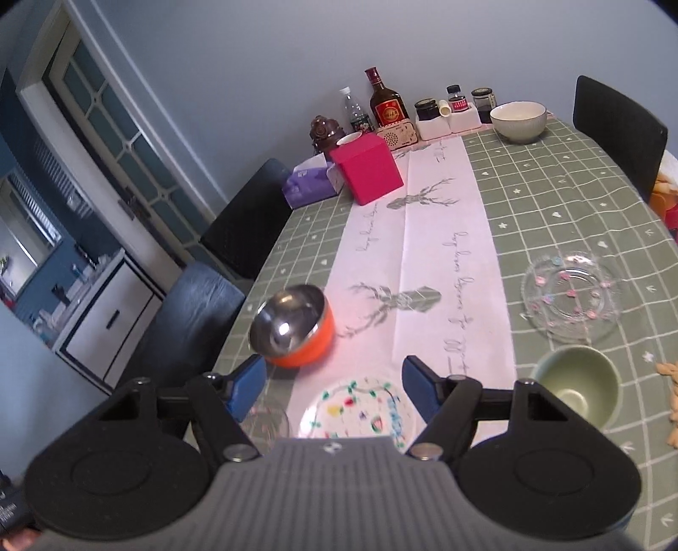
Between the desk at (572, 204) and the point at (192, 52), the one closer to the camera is the desk at (572, 204).
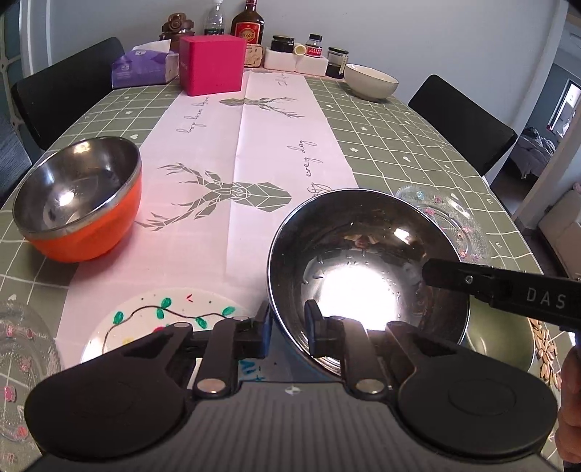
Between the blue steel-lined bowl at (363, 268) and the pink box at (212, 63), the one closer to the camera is the blue steel-lined bowl.
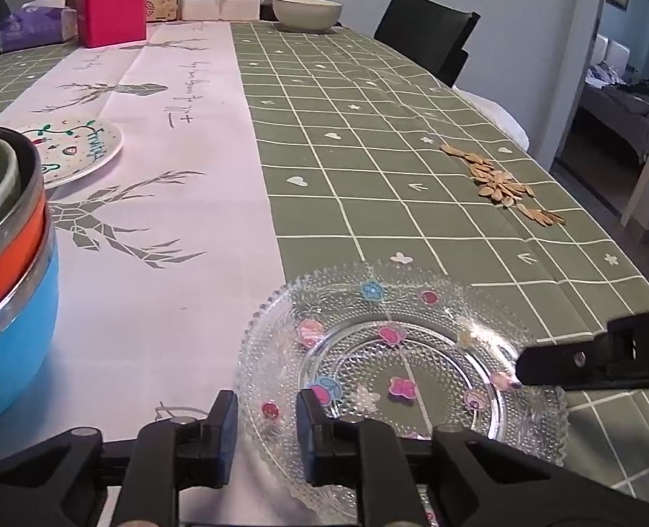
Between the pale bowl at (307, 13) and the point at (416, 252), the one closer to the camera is the point at (416, 252).
